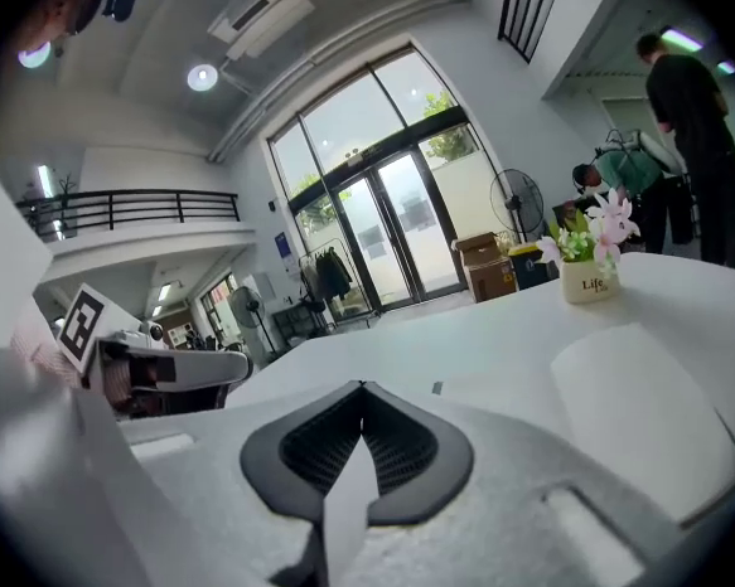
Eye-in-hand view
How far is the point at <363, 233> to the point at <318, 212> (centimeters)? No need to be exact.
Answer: Around 99 centimeters.
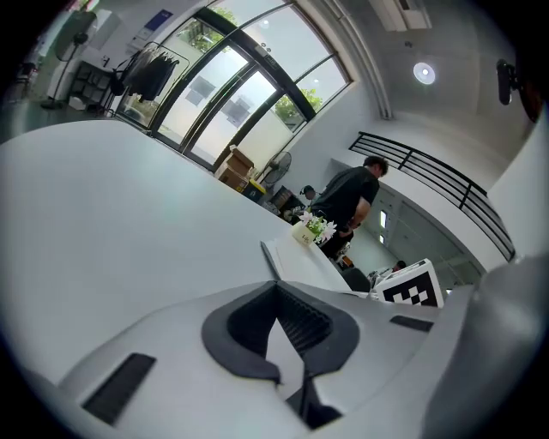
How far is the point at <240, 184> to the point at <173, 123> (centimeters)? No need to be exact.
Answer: Around 180 centimeters.
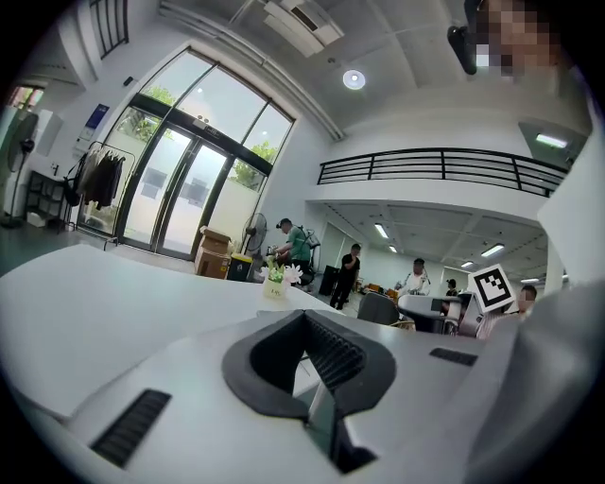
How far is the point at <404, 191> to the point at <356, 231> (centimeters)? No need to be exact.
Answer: Around 369 centimeters.
